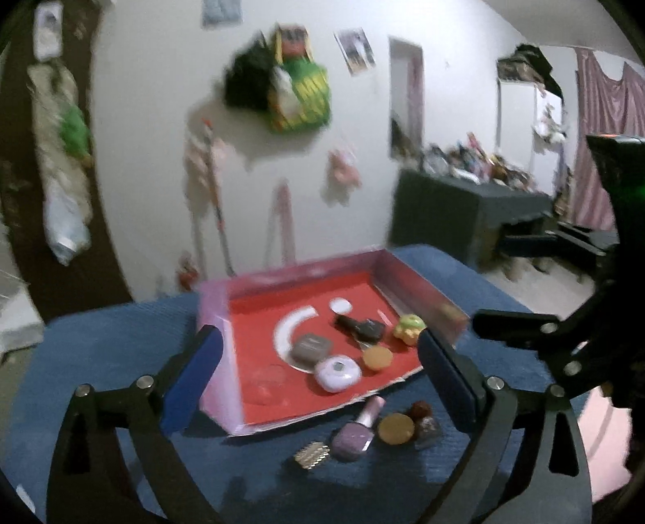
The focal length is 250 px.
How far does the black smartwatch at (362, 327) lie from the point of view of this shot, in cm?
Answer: The camera is 34.1 centimetres from the black smartwatch at (362, 327).
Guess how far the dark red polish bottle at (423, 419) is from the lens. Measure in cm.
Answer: I'd estimate 21.0 centimetres.
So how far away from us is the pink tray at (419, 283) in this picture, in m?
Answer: Approximately 0.368 metres.
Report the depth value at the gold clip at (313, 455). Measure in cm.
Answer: It's about 18.5 centimetres away.
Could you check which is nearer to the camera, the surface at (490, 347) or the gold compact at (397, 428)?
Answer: Should be the gold compact at (397, 428).
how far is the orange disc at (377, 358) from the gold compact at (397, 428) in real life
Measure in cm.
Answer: Approximately 9.9 centimetres.
